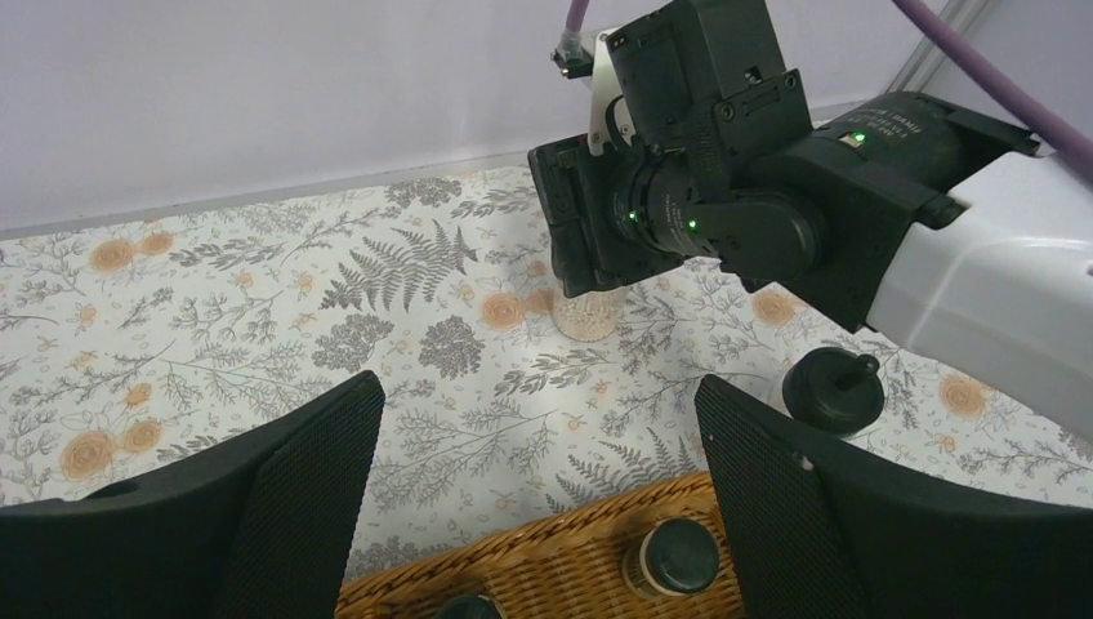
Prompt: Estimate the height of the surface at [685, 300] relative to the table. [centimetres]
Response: 0.0 centimeters.

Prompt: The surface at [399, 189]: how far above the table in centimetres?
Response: 0.0 centimeters.

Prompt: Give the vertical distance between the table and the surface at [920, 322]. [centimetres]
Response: 30.6 centimeters.

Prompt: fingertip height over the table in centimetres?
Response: 31.9 centimeters.

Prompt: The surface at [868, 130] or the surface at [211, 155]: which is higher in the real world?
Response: The surface at [868, 130].

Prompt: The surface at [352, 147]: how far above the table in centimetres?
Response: 3.4 centimeters.

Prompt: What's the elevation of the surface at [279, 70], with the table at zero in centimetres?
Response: 13.1 centimeters.

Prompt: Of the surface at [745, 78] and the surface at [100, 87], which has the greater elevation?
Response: The surface at [745, 78].

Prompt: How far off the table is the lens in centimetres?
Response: 45.8 centimeters.

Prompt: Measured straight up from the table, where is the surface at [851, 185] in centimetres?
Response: 32.8 centimeters.

